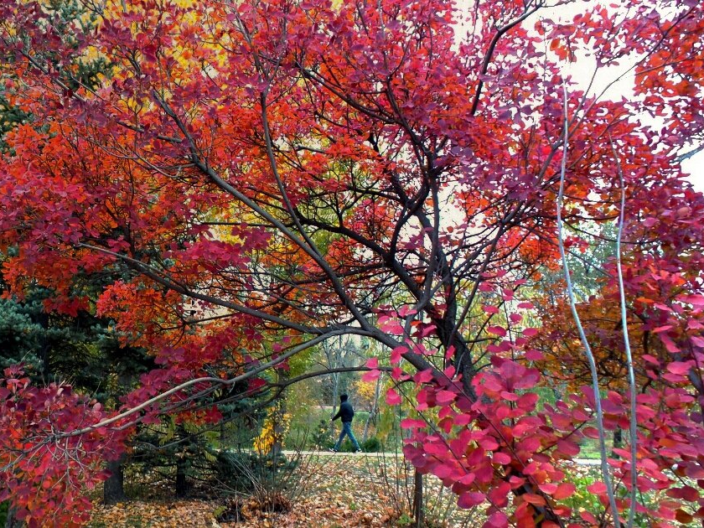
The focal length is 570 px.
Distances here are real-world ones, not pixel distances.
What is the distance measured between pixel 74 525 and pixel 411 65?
3.44 metres

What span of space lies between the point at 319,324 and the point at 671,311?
2.63 meters

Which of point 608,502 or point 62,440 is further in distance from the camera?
point 62,440

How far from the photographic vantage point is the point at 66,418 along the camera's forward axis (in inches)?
111

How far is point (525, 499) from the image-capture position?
1645 mm

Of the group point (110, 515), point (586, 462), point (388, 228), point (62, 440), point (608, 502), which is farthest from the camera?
point (586, 462)

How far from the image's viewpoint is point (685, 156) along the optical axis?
3286mm

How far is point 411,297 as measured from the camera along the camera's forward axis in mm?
6152

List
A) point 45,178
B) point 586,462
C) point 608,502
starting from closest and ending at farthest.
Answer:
point 608,502
point 45,178
point 586,462

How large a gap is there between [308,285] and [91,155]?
1724mm

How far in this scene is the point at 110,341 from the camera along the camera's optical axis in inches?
256

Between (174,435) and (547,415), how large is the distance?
6.13 m

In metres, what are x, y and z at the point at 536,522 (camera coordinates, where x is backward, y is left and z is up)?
(-1.93, -0.63, -0.88)

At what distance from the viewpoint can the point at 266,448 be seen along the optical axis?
7049 millimetres

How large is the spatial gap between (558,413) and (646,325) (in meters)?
1.15

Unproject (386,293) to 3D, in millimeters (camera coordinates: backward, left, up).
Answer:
(-5540, -338, -290)

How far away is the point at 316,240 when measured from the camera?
771 cm

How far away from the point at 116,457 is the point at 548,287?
11.2 ft

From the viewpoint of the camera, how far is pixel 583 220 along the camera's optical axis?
141 inches

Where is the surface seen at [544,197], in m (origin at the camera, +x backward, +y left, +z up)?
(-3.15, -1.06, 0.37)

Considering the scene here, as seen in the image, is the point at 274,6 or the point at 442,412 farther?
the point at 274,6

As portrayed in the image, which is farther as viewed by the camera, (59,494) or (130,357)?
(130,357)

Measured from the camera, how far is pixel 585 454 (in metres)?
11.7
